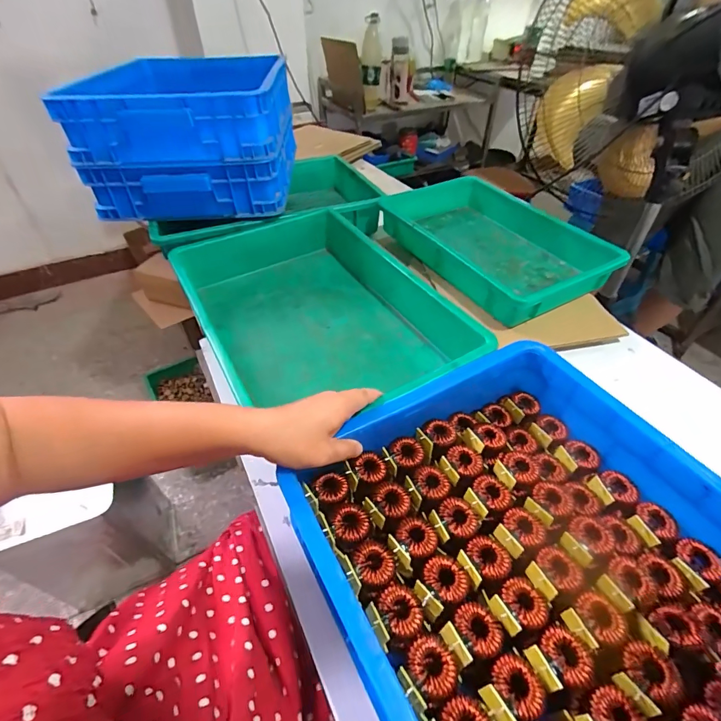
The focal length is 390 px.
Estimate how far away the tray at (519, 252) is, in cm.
68.7
